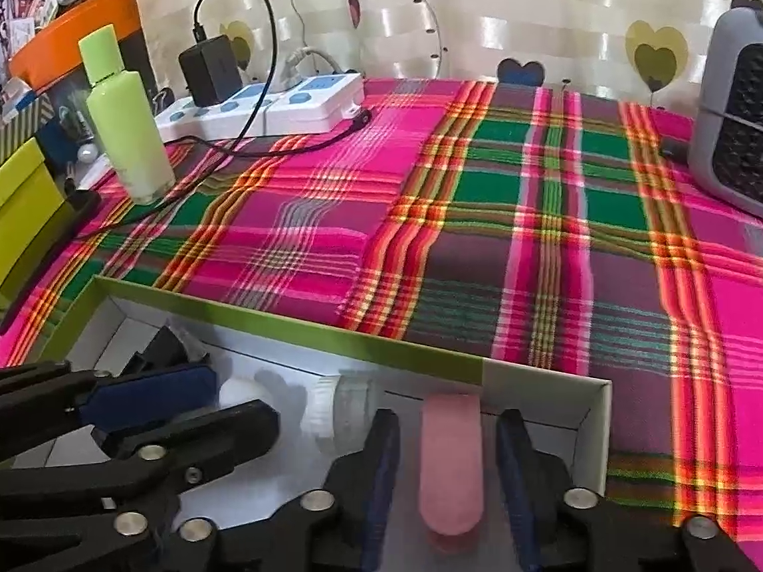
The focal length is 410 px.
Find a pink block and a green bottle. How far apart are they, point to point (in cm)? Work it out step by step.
Pink block: pixel (452, 442), depth ≈ 11.4 cm
Green bottle: pixel (127, 129), depth ≈ 21.1 cm
Difference across the image ≈ 29.5 cm
Depth difference = 21.1 - 11.4 = 9.7 cm
Total distance = √(difference across the image² + depth difference²) = √(29.5² + 9.7²) = 31.1 cm
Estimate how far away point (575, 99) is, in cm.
31.4
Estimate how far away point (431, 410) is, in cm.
12.2
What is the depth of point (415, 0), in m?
0.31
